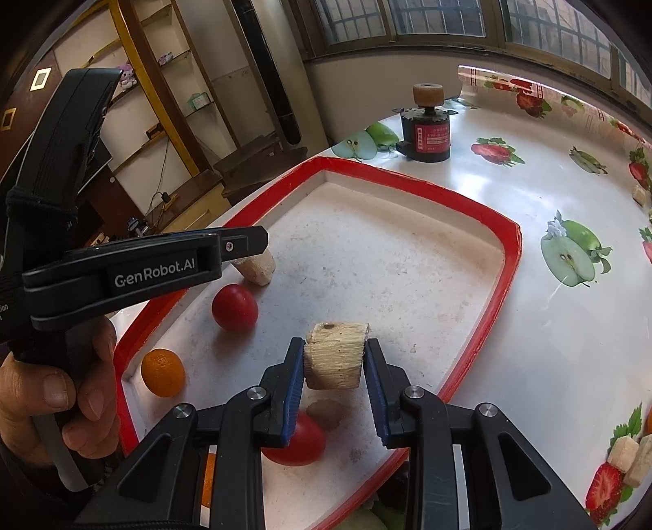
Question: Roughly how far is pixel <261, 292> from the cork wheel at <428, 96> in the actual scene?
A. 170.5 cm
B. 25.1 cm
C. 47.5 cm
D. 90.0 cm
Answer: B

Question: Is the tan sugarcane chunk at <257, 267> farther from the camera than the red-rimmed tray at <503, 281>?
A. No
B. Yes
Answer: B

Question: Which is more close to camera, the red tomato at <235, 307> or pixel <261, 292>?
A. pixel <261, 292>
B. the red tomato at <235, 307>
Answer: B

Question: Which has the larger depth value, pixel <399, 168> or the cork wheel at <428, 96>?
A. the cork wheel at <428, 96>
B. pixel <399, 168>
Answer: B

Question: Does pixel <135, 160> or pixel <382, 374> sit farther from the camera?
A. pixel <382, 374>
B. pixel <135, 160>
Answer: B

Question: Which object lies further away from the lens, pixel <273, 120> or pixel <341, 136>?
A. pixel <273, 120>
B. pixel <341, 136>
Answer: B

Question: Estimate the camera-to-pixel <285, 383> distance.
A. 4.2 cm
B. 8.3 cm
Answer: B

